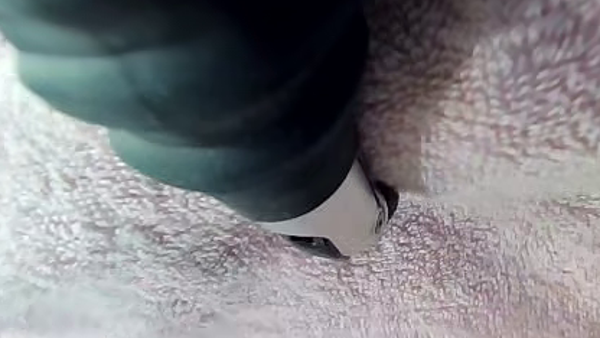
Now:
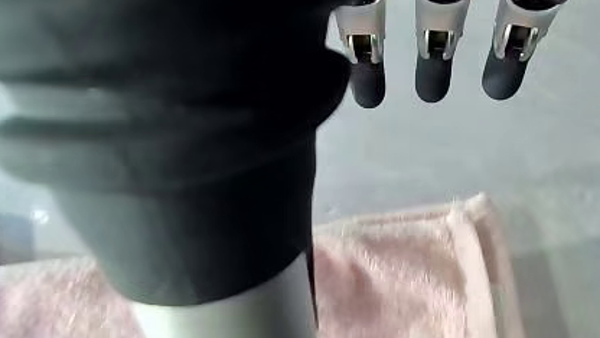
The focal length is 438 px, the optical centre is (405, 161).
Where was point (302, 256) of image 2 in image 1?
on the gripper
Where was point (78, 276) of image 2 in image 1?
hidden
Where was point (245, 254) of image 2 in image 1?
on the gripper
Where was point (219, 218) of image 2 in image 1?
on the gripper
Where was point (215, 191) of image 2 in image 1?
on the gripper
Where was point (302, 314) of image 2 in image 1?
on the gripper
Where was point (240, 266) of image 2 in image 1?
on the gripper
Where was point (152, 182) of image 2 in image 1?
on the gripper
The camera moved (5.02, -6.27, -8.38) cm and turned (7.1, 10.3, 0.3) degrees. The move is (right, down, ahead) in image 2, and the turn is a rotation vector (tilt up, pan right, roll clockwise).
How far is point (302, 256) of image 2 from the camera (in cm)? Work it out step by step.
In image 1: it moves with the camera, so can't triangulate
Depth ≈ 7.6 cm
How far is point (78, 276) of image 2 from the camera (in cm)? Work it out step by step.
In image 1: hidden, so can't triangulate
Depth ≈ 30.0 cm
